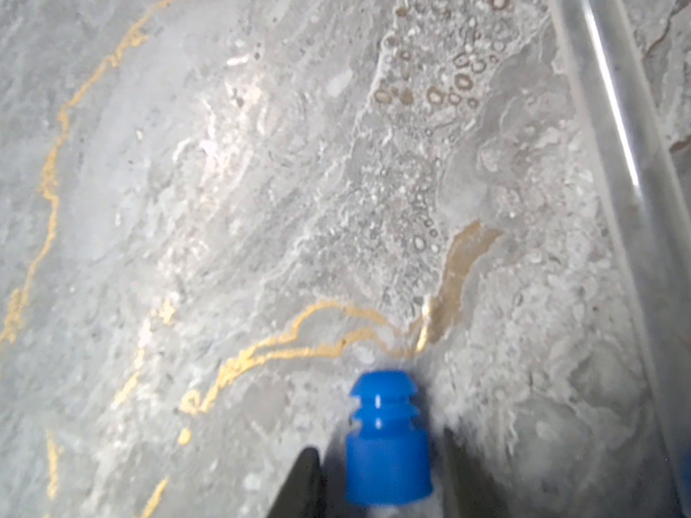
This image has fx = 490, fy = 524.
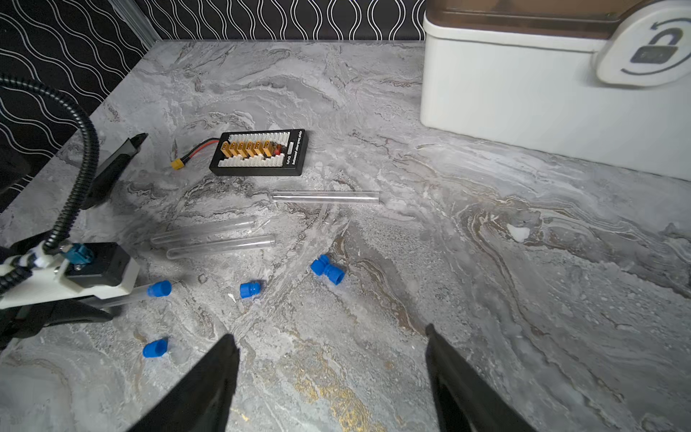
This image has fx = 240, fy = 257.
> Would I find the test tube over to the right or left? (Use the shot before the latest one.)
right
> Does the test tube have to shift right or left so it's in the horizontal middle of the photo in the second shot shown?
right
